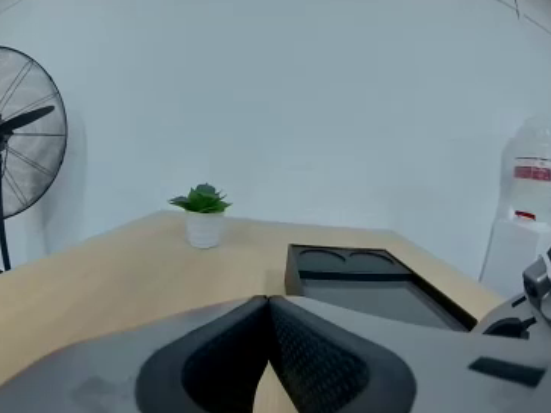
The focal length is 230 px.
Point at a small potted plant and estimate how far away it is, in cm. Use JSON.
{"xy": [205, 206], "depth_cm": 53.4}
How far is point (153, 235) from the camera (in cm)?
59.4
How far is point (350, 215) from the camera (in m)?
0.885
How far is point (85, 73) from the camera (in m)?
0.885
